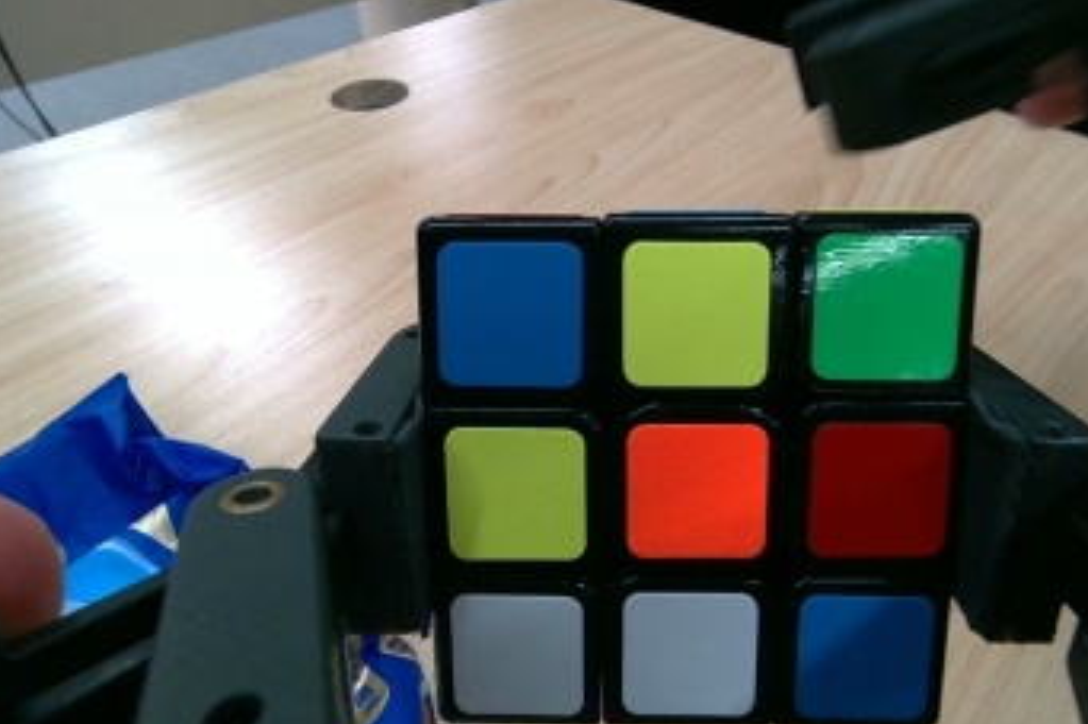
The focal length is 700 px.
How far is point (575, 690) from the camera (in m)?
0.079
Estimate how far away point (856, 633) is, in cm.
7.5
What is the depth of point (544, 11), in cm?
55.5
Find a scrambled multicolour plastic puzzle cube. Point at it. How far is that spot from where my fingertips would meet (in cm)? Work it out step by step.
Where the fingertips would meet: pixel (661, 366), depth ≈ 11.2 cm
Scrambled multicolour plastic puzzle cube: pixel (697, 365), depth ≈ 7.2 cm
Forward = object depth - fingertip depth = 7.2 - 11.2 = -4.0 cm
Right of the fingertips ≈ 0.0 cm
Down from the fingertips ≈ -0.1 cm
Total distance = √(forward² + right² + down²) = √((-4.0)² + 0.0² + (-0.1)²) = 4.0 cm
